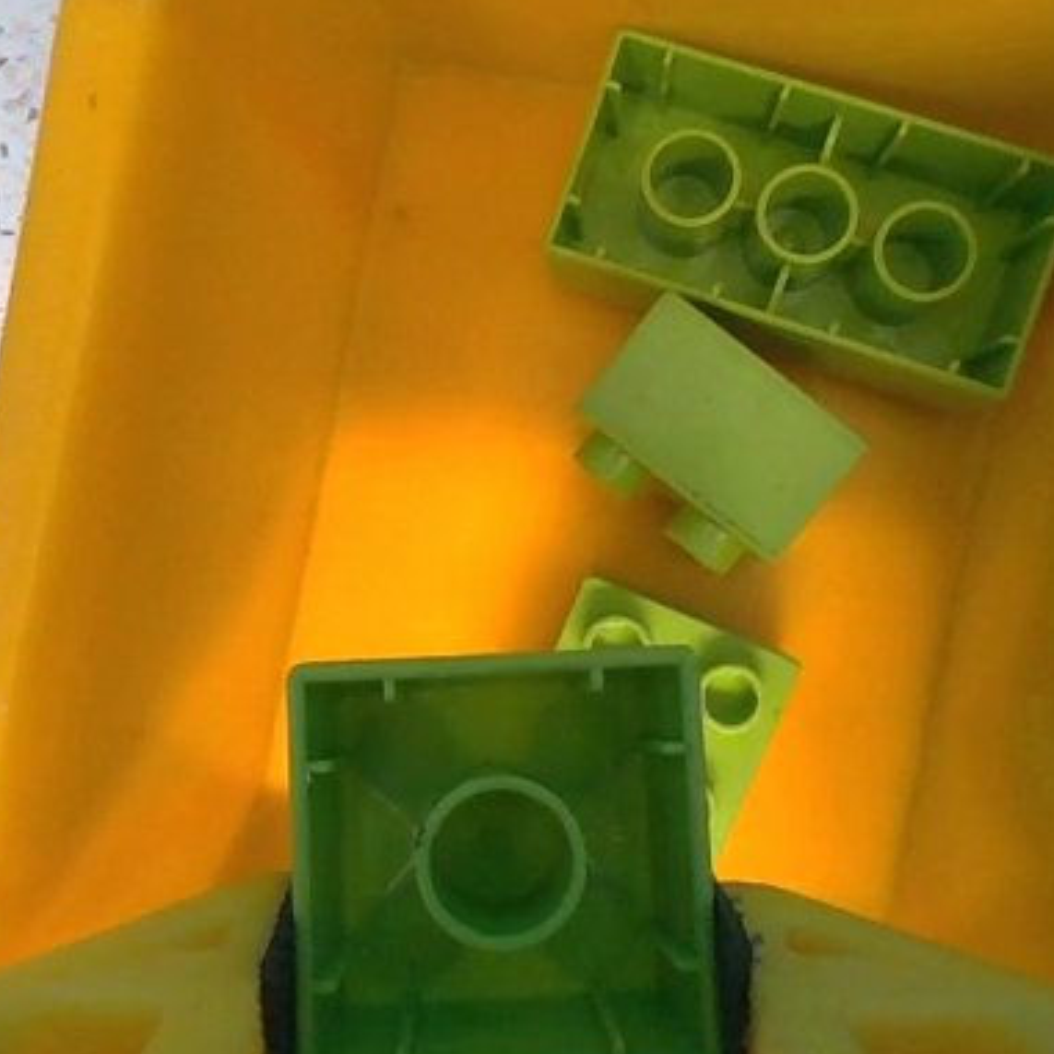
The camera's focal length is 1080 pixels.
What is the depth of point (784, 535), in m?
0.13
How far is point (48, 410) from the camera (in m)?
0.10
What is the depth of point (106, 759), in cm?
11.4
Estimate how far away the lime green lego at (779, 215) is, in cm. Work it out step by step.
Actual size ≈ 6.2 cm
Endpoints: (581, 155), (1042, 295)
Size in the image = √((1042 − 581)² + (295 − 155)²) = 482 px
Distance = focal length × actual size ÷ size in the image = 1080 × 6.2 ÷ 482 = 13.9 cm
